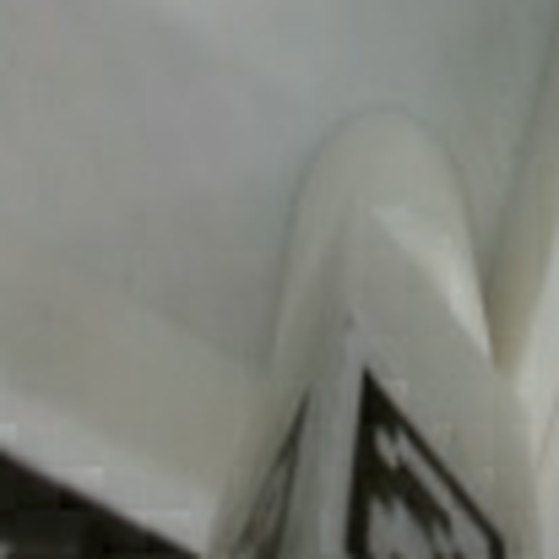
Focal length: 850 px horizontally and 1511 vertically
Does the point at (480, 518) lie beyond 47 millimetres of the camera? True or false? True.
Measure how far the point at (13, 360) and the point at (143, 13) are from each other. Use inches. Around 1.4 inches.
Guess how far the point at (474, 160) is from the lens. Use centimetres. About 14.7 centimetres.
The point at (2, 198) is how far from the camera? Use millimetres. It's about 157 millimetres away.
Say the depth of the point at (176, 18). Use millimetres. It's roughly 146 millimetres from the lens.
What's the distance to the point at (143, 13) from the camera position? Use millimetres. Around 147 millimetres.
